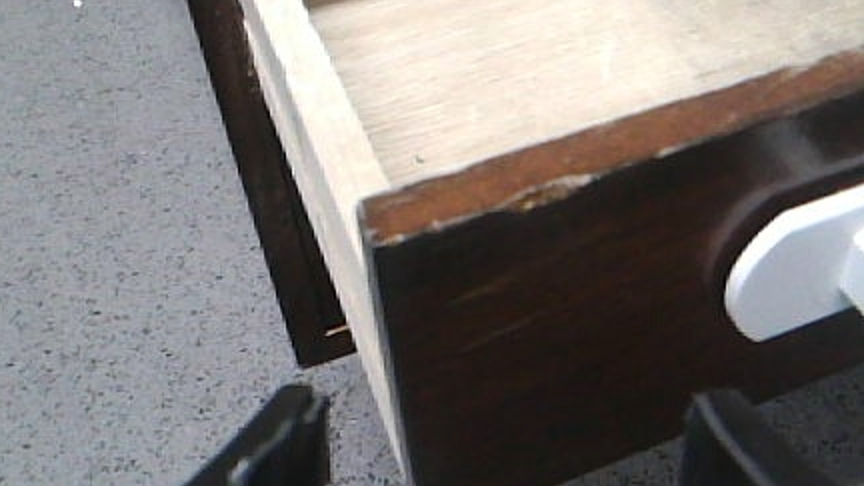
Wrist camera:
**Question:** Is the right half of the image free of the part of the drawer at x=591, y=1?
**Answer:** No.

**Question:** If I poke the drawer at x=591, y=1 on its left side, will it slide toward the centre of the photo?
**Answer:** No.

